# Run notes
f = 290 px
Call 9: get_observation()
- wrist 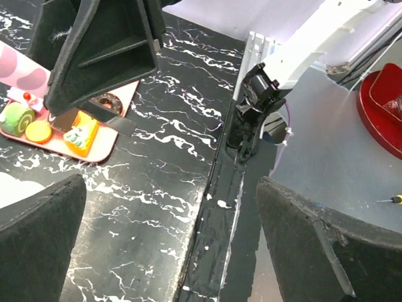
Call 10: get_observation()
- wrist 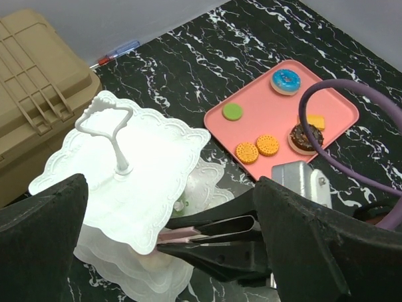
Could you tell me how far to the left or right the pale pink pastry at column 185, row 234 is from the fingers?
1.3 cm to the right.
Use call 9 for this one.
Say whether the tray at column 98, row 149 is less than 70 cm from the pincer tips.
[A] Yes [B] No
A
